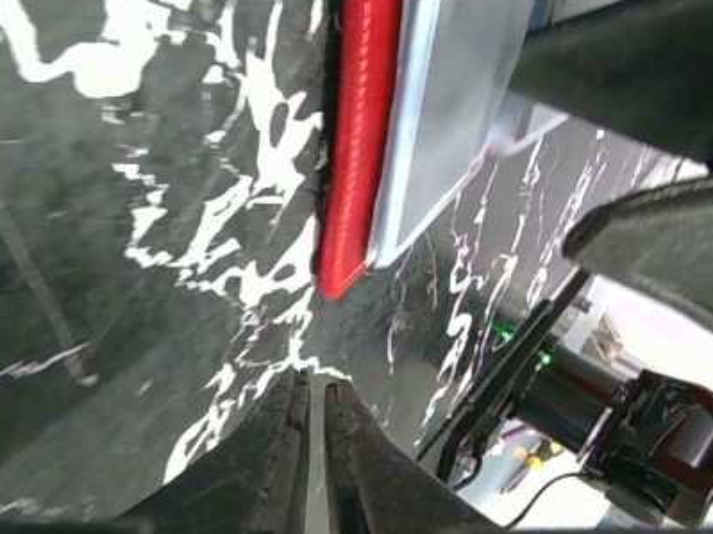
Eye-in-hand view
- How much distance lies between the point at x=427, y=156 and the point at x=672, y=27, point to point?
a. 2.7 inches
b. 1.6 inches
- a.
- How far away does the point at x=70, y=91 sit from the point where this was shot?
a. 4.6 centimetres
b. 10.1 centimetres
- b.
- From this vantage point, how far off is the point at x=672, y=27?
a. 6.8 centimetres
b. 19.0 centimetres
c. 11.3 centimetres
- b.
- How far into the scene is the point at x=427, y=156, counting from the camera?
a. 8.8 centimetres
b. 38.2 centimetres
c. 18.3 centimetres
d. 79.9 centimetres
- c.
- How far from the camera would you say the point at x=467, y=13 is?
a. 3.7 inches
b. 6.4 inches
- b.
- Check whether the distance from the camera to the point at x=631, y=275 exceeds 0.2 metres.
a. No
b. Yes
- a.
